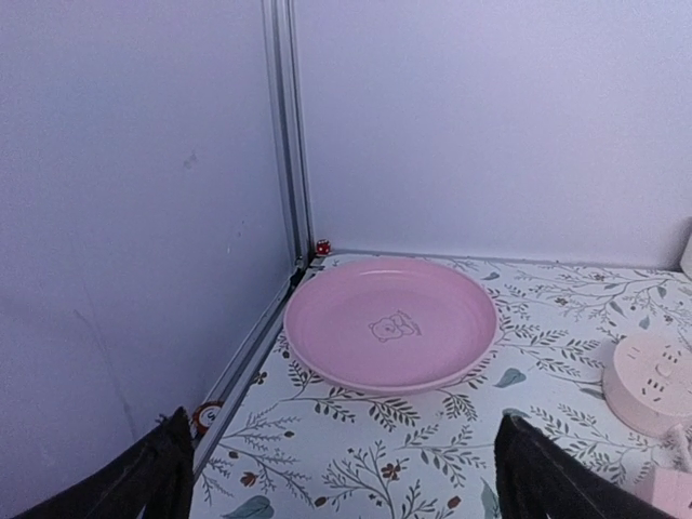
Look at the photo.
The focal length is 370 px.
[INFO] pink plate pixel: column 389, row 321
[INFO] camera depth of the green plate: Green plate not found.
